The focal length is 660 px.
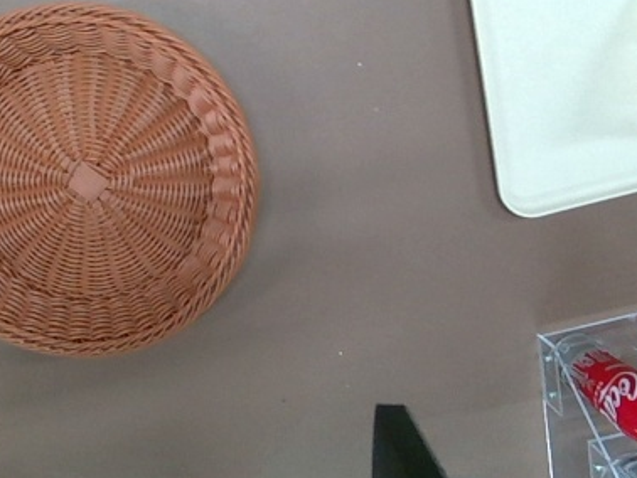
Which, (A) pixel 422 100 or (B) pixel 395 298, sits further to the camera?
(B) pixel 395 298

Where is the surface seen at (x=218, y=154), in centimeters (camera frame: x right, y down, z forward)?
(-8.5, -7.2, 54.6)

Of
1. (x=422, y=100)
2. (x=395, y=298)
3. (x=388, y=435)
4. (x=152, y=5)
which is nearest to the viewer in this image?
(x=388, y=435)

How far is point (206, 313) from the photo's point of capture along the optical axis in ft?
2.016

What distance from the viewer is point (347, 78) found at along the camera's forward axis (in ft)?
1.901

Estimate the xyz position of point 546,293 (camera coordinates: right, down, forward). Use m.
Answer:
(0.220, 0.052, 0.673)

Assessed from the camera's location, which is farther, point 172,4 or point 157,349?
point 157,349

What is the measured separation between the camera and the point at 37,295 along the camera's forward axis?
22.09 inches

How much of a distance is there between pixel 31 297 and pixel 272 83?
286 mm

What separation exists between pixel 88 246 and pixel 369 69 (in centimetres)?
29.5

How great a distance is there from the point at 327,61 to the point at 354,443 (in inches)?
14.93

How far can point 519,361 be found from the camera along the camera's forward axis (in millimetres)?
688

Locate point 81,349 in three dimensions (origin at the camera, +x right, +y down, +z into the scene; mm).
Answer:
(-202, 94, 541)

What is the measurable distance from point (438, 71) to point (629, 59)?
0.578 ft

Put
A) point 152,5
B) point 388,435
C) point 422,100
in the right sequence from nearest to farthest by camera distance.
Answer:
point 388,435, point 152,5, point 422,100

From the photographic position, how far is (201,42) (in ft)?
1.796

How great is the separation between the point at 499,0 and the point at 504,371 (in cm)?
35.7

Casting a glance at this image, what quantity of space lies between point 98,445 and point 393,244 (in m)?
0.348

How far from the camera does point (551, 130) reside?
2.055 feet

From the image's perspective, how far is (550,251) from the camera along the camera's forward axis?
661 millimetres

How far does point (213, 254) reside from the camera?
0.557 meters

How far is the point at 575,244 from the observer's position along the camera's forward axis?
2.179 feet

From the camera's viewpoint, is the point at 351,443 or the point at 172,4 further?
the point at 351,443
